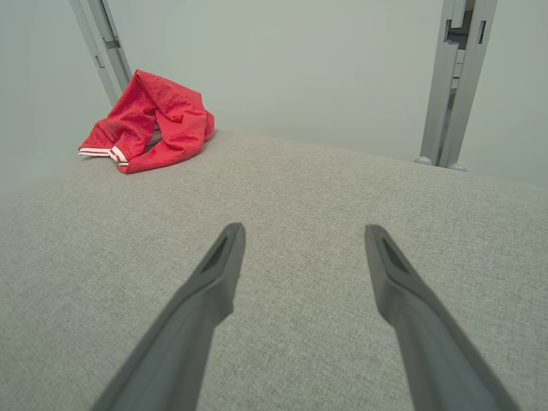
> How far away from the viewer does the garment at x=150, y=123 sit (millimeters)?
483 millimeters
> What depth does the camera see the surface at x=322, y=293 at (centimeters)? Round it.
22 centimeters
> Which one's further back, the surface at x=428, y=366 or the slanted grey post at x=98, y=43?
The slanted grey post at x=98, y=43
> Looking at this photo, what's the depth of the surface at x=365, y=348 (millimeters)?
179 millimeters
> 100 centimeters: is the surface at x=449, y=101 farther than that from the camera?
Nope
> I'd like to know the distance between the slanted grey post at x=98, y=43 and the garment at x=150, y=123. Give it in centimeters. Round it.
66 centimeters
